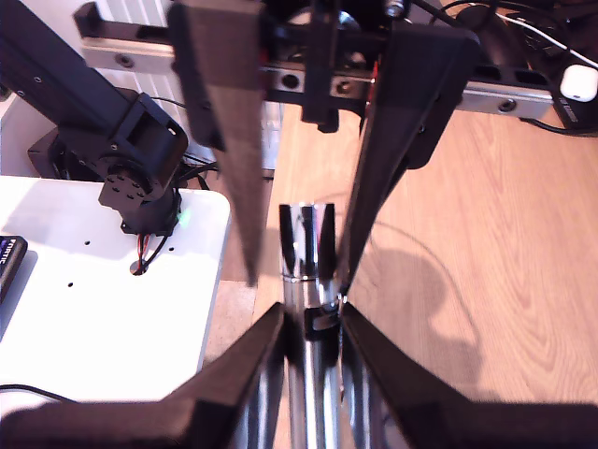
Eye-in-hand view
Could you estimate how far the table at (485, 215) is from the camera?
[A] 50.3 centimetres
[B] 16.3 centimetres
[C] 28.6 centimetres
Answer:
A
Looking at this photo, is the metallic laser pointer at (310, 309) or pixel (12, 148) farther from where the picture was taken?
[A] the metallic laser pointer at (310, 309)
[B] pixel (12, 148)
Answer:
B
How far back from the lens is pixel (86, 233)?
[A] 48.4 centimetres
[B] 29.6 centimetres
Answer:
A
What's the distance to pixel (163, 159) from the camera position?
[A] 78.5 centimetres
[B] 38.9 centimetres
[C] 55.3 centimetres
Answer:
B
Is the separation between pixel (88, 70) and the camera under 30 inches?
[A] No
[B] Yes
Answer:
B
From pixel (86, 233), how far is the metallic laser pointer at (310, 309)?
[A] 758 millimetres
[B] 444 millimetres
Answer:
B
